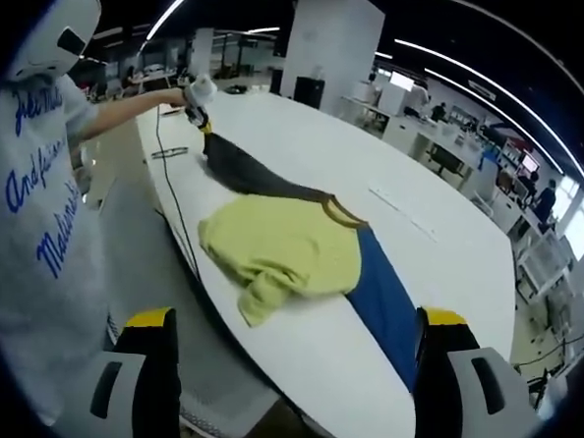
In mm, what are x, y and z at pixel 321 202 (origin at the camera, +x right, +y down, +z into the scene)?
(77, -43, 547)

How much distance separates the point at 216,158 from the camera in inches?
22.82

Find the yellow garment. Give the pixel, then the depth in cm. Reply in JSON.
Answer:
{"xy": [279, 249], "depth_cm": 40.7}

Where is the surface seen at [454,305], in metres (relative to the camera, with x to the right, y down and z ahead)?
(0.393, 0.211, 0.357)

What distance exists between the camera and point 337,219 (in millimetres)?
508

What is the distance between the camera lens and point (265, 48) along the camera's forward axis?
458.0cm

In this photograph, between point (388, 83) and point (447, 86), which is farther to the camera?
point (447, 86)

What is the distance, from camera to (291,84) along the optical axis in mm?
2824

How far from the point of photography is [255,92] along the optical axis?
1526 mm

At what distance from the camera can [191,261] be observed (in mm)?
356

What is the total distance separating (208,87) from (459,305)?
815 mm

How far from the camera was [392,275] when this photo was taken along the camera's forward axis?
1.336ft

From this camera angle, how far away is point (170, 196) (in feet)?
1.55

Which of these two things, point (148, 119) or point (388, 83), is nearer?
point (148, 119)

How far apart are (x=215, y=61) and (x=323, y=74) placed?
4.46 m

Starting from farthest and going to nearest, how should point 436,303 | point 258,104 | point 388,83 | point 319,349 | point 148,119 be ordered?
point 388,83 → point 258,104 → point 148,119 → point 436,303 → point 319,349

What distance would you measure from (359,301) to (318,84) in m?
2.86

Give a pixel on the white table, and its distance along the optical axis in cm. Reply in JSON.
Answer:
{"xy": [427, 230], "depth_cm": 55.0}

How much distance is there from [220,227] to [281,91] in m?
3.39
